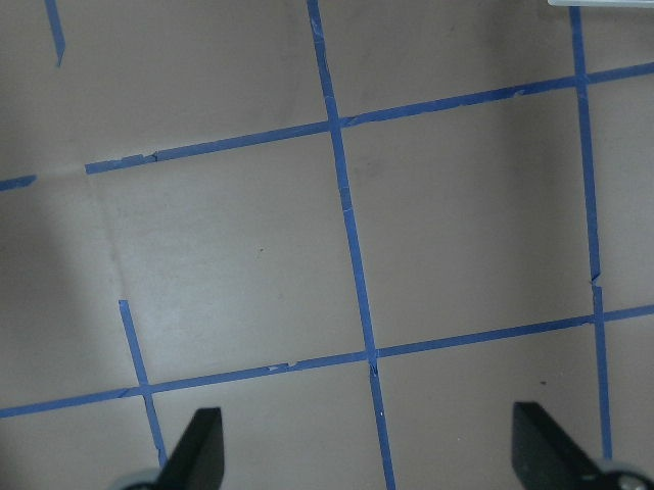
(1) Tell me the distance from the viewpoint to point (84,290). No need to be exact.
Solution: The depth of point (84,290) is 19 in.
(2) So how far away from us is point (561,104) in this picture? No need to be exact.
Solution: The camera is separated from point (561,104) by 18 in.
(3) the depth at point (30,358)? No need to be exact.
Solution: Seen from the camera, point (30,358) lies at a depth of 20 in.
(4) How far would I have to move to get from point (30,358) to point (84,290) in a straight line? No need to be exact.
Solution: The Euclidean distance from point (30,358) to point (84,290) measures 4 in.
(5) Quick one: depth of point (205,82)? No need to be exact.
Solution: The depth at point (205,82) is 18 in.
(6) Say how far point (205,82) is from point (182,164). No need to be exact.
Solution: A string stretched from point (205,82) to point (182,164) would measure 3 in.
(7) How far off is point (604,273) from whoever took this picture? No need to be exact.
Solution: Point (604,273) is at a depth of 19 in.
